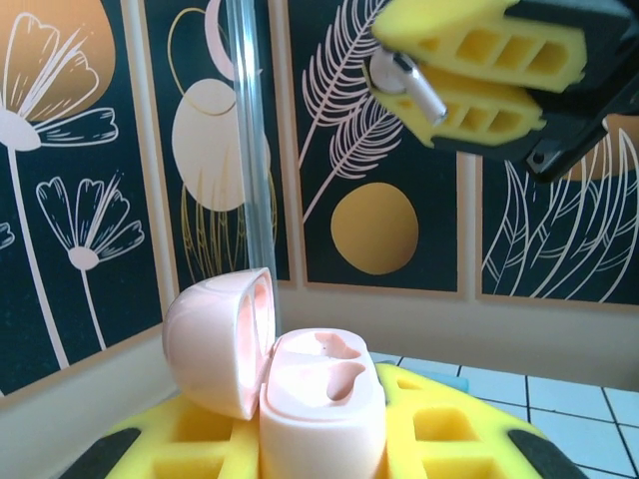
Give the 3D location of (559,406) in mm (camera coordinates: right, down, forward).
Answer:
(336, 229, 543)

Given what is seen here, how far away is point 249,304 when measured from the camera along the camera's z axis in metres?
0.08

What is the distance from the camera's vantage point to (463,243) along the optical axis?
0.70m

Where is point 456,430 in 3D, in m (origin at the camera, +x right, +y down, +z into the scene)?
(0.026, 0.035, 0.073)

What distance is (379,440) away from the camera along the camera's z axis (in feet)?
0.21

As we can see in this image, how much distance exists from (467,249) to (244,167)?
477mm

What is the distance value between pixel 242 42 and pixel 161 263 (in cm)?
47.5

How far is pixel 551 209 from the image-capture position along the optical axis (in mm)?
630

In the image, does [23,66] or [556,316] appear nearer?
[23,66]

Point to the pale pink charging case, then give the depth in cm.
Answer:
(324, 404), 6.9 cm

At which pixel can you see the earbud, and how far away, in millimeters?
[404,85], 124 millimeters

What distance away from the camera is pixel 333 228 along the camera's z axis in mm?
804

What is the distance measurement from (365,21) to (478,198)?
0.37 m

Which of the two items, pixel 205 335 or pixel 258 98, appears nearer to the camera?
pixel 205 335

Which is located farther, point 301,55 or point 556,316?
point 301,55

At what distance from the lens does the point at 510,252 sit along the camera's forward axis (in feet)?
2.19

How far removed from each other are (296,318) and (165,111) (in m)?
0.50

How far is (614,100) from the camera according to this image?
5.31 inches

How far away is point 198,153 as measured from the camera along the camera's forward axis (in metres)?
0.72
